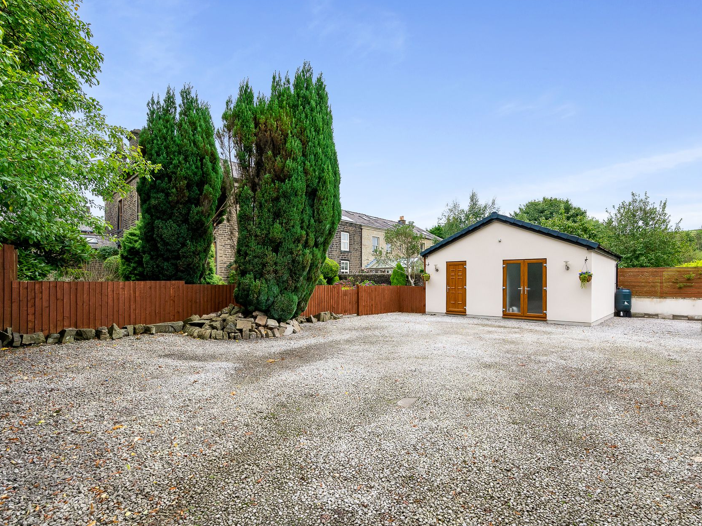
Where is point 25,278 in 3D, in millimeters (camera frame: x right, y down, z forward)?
(-7251, 338, 8208)

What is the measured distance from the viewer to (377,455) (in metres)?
2.76

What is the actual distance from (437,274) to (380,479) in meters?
12.5

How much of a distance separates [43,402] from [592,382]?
6741 millimetres

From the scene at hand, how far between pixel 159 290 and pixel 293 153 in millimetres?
4781

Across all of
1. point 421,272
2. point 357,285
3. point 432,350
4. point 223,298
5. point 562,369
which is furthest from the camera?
point 421,272

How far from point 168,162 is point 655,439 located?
11.4 meters

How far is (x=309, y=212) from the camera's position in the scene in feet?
29.4

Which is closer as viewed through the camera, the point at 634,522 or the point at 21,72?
the point at 634,522

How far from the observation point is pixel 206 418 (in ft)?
11.8

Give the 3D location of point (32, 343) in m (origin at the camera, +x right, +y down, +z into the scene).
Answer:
(-6.07, 1.54, 7.01)

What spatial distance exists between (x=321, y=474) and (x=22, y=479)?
203cm

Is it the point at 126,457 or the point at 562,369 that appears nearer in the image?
the point at 126,457

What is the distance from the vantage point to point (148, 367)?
5582 millimetres

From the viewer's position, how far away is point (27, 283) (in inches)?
281

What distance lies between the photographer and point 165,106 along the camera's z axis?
10.4 m

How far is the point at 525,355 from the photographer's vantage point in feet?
20.9

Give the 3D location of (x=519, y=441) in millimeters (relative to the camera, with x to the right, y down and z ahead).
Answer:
(1479, 1563, 2932)

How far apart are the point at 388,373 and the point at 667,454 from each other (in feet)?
10.8

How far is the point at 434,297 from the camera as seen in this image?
14.5 metres

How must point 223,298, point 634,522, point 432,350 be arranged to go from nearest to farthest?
point 634,522, point 432,350, point 223,298

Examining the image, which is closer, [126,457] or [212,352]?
[126,457]

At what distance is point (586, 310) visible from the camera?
434 inches
